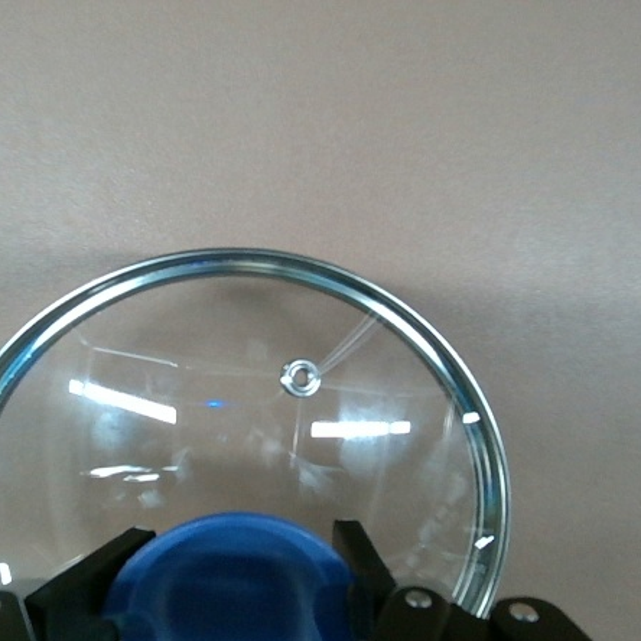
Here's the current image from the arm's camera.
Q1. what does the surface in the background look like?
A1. it's a plain, smooth greyish-beige surface.

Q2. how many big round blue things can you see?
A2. there's just one.

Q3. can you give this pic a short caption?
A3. clear glass lid with a shiny metal rim

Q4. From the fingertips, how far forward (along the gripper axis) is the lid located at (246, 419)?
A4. It's 62 millimeters.

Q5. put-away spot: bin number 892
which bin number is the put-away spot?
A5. bin 892

